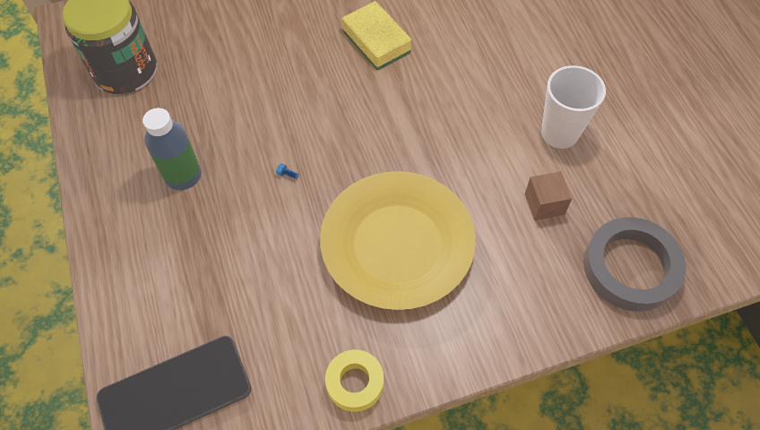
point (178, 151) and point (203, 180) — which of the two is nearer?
point (178, 151)

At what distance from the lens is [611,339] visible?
0.785 metres

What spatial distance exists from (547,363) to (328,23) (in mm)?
570

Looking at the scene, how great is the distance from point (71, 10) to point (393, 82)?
421 mm

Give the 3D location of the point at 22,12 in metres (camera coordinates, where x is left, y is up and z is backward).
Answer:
(1.008, 0.570, -1.980)

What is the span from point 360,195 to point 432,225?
0.312 feet

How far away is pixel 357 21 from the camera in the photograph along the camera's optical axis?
0.985 m

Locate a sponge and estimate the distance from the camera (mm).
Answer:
(376, 35), 971 mm

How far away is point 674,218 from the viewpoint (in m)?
0.860

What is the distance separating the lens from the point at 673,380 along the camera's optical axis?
145.3 centimetres

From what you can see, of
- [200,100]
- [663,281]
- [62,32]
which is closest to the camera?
[663,281]

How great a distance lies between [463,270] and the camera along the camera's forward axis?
2.644 ft

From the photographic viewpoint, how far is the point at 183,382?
758mm

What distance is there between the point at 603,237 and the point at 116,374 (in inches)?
22.57

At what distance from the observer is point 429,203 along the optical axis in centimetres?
86.2

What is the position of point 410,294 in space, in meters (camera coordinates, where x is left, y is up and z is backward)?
(-0.035, -0.090, -0.800)

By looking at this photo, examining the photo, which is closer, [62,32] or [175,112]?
[175,112]

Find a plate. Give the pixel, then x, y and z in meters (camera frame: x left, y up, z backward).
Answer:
(397, 240), at (-0.021, -0.031, -0.844)

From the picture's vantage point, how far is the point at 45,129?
1.782 metres
